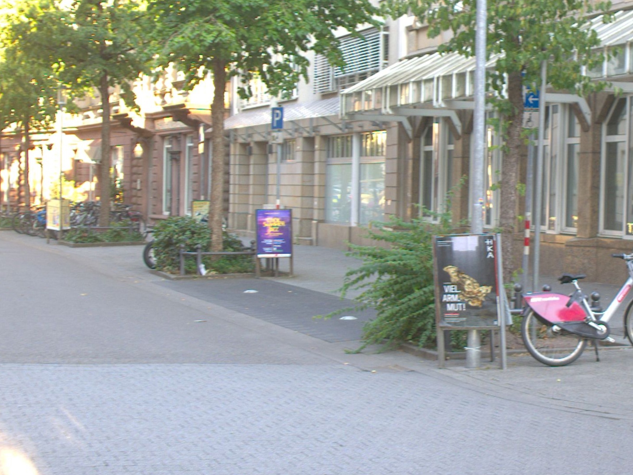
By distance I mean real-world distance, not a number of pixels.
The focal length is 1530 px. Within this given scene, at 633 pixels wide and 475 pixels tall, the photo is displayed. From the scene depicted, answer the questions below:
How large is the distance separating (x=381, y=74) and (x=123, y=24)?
28.2ft

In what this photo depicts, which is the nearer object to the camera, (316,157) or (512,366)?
(512,366)

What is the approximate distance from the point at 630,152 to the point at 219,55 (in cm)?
826

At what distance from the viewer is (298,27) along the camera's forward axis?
89.5 ft

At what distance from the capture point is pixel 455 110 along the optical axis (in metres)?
30.5

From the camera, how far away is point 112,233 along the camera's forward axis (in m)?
42.1

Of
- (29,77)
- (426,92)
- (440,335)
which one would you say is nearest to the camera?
(440,335)

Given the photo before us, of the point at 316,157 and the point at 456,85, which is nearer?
the point at 456,85

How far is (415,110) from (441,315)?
589 inches

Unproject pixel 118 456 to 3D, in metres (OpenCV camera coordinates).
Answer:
(-1.16, 1.27, 8.99)

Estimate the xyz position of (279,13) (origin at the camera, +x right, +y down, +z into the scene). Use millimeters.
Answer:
(-671, -4023, 27660)

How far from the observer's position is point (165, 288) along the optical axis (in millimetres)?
25939

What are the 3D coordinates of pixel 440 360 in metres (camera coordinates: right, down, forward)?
(1.24, 1.22, 15.20)

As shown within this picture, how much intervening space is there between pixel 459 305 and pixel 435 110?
644 inches

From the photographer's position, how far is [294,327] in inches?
736

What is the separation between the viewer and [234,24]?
26552mm

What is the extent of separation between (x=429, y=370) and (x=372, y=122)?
75.1 feet

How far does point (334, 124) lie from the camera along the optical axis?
1586 inches

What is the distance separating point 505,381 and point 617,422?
2293mm

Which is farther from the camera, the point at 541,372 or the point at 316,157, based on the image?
the point at 316,157

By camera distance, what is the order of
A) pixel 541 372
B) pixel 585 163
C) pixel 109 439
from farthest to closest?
pixel 585 163 → pixel 541 372 → pixel 109 439

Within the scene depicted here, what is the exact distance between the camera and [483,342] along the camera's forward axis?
1587 cm

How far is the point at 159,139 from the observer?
198ft
